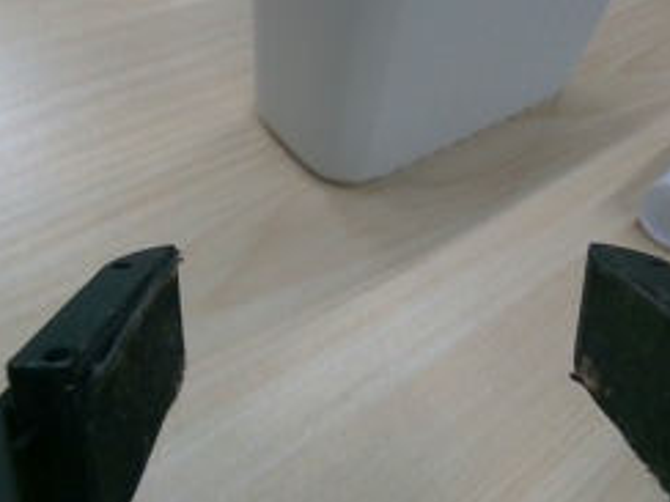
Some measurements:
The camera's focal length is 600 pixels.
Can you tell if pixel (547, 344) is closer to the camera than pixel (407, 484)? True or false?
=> False
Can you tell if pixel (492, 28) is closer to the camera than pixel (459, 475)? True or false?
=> False
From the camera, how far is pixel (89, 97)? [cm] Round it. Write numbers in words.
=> Twenty-four centimetres
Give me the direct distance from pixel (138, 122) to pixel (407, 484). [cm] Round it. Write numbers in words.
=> Seventeen centimetres
